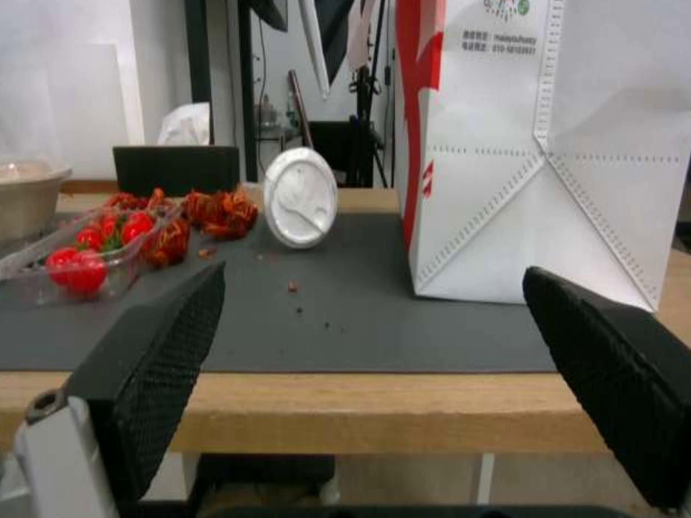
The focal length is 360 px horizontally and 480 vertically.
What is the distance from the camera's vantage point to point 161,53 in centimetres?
88.3

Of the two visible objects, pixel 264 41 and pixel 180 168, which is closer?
pixel 180 168

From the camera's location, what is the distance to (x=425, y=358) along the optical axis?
227mm

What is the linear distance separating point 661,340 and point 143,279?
15.17 inches

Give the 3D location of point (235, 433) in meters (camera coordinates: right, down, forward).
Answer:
(-0.058, 0.070, 0.191)

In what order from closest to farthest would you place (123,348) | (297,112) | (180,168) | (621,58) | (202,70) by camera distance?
(123,348) → (621,58) → (180,168) → (202,70) → (297,112)

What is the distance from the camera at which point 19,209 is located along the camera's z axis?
446mm

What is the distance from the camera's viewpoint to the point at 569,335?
0.326 feet

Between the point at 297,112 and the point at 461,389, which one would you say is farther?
the point at 297,112

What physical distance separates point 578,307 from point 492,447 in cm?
10.8

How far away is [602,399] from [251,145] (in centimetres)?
147.1

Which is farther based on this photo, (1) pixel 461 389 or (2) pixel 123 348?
(1) pixel 461 389

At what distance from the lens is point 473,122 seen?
0.889ft

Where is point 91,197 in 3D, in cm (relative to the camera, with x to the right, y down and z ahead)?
(-52.9, -9.7, 73.9)

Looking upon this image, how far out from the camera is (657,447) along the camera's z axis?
72 mm

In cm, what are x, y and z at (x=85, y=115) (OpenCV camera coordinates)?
(-56.3, -23.4, 76.9)

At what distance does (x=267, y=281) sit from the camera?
1.146 feet

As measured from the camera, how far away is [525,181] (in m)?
0.273

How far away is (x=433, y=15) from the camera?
0.265 metres

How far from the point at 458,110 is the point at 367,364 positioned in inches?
6.27

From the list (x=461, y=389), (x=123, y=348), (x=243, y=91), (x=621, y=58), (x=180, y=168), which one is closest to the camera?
(x=123, y=348)

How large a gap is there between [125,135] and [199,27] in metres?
0.291

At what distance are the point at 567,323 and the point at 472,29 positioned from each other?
8.48 inches
